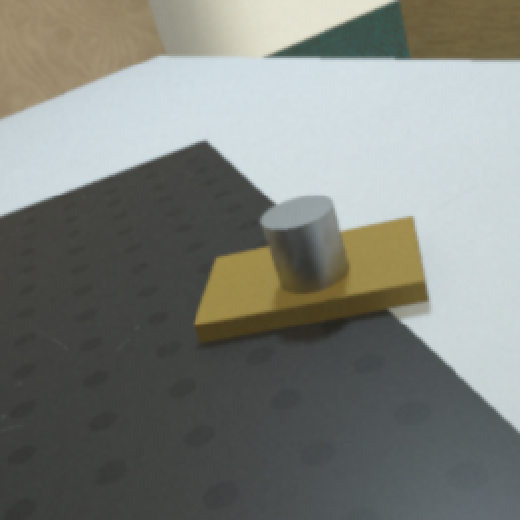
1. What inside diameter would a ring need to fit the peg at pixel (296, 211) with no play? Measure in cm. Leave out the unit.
3.1
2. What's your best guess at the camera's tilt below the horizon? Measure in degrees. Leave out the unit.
25
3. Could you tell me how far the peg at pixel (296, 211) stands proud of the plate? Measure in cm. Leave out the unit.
3.0
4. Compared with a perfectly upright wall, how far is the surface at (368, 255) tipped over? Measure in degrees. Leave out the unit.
90
